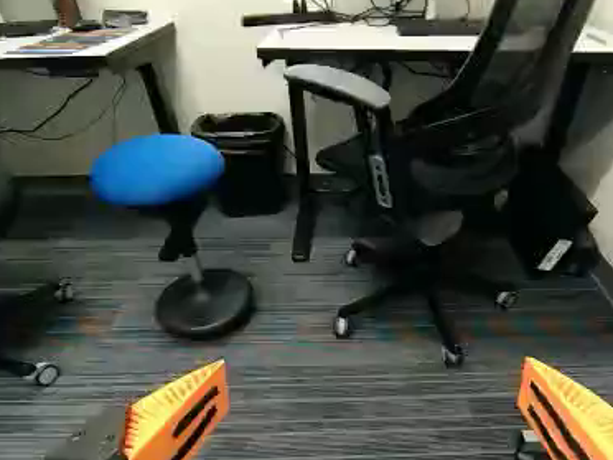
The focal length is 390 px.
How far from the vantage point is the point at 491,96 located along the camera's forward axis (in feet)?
2.673

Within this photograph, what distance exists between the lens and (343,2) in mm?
1660

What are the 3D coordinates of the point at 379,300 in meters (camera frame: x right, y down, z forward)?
(0.259, 0.249, 1.340)

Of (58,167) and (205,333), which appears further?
(58,167)

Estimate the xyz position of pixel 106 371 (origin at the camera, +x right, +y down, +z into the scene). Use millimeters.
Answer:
(-620, 448, 1274)

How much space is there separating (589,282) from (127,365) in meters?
1.708

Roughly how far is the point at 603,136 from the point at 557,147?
24.6 centimetres

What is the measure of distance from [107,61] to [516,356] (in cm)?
155.4

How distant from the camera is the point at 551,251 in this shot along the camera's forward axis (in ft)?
4.549

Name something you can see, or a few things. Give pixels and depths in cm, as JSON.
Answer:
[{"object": "bin", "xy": [252, 183], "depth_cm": 190.5}]

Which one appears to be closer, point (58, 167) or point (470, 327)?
point (470, 327)

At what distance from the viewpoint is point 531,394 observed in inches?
5.87

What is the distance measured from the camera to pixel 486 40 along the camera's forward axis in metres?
0.719

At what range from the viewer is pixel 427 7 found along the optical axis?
157.9 cm

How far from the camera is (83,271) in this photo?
172.6cm

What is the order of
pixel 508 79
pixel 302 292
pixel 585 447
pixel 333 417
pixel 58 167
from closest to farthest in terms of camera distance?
pixel 585 447 → pixel 508 79 → pixel 333 417 → pixel 302 292 → pixel 58 167

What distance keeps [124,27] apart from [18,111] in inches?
30.89

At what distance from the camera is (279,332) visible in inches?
53.09
